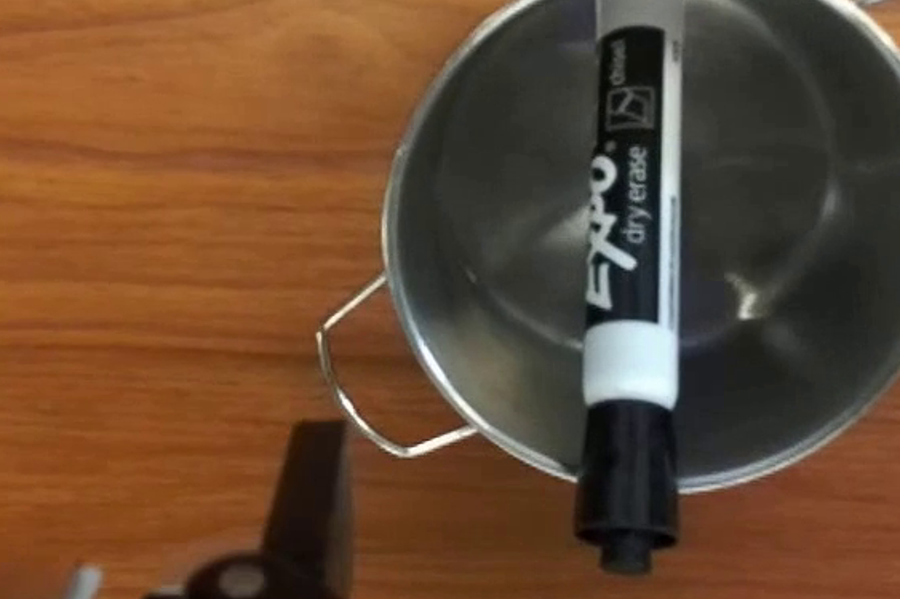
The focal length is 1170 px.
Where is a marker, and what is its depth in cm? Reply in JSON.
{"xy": [635, 178], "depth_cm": 20.9}
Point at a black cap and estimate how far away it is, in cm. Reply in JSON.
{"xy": [630, 470], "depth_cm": 19.1}
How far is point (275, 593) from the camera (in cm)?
11.3
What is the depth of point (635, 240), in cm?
20.6
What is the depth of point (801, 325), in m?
0.24
